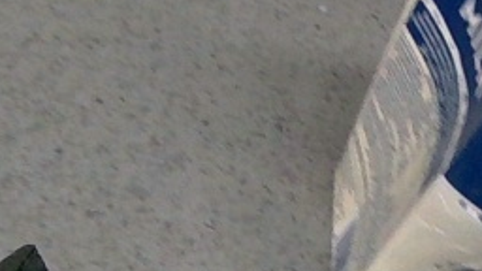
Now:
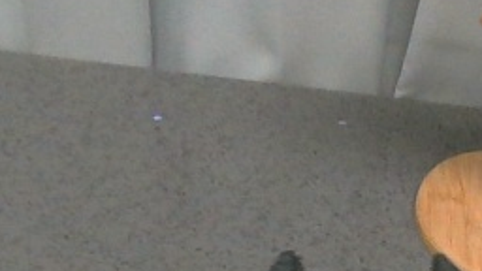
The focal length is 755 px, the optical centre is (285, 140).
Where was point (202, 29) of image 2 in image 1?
out of view
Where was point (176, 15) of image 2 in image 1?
out of view
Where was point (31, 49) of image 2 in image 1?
out of view
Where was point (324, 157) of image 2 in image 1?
out of view
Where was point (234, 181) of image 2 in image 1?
out of view
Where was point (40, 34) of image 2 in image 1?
out of view
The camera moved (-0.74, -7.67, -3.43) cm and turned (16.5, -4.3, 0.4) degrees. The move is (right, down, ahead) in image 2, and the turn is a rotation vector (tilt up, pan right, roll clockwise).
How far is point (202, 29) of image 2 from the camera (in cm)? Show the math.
Same point in image 1: out of view, so can't triangulate
Depth ≈ 58.9 cm
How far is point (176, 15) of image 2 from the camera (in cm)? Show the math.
Same point in image 1: out of view, so can't triangulate
Depth ≈ 58.7 cm
